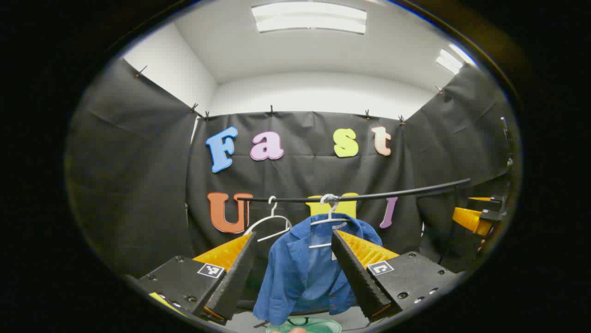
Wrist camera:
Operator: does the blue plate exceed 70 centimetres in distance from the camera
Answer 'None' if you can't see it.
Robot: None
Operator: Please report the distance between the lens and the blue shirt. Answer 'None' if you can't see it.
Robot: 32.1 centimetres or so.
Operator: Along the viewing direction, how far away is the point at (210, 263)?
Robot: 7.3 centimetres from the camera.
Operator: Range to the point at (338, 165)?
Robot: That's 88.9 centimetres.
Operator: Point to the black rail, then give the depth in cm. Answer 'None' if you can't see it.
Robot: (369, 196), 36.0 centimetres
